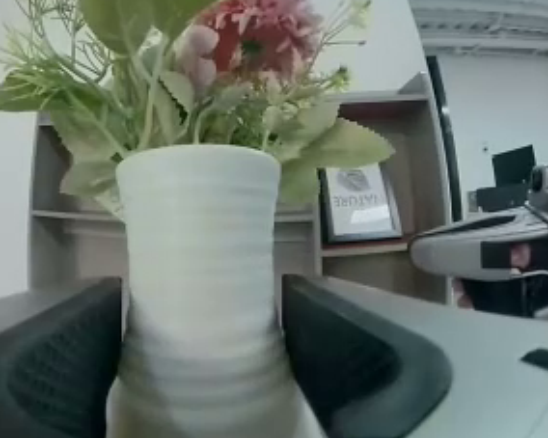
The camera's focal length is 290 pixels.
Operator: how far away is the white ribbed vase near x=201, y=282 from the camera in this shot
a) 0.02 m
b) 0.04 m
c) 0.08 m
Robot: c)
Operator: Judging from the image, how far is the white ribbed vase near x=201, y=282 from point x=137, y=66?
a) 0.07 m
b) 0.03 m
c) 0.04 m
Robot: a)
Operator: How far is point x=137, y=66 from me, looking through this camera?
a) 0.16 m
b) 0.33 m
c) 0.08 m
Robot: c)
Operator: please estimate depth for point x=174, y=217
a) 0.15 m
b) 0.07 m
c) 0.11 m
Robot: b)
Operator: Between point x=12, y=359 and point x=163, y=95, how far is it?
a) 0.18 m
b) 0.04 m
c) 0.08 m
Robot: c)
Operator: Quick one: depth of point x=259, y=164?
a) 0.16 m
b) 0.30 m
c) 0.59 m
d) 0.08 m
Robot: d)
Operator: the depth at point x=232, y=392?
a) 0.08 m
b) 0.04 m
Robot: a)
